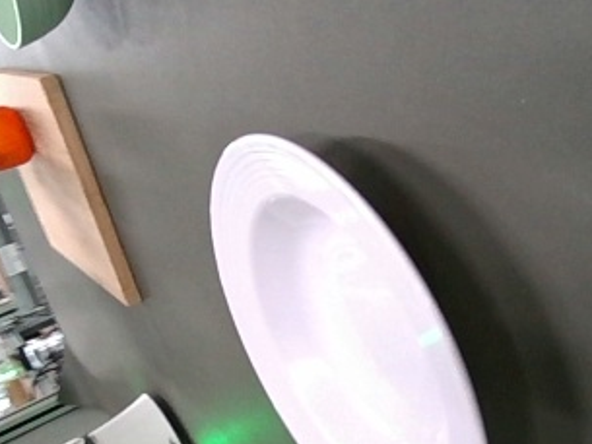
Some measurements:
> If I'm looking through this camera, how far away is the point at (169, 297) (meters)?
0.703
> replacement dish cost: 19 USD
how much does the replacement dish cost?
19 USD
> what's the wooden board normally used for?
It's normally used as a surface for cutting or serving food.
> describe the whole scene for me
A white, wide-rimmed dish sits on a dark grey surface, seen at a tilt. A wooden board with a bright orange-red item on it is at the left, and part of a green object shows in the top left corner. There's a cluttered background at the lower left and a green glow on the surface near the bottom.
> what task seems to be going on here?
Unclear, maybe tabletop handling of kitchen items
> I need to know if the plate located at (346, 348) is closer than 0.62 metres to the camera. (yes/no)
Yes
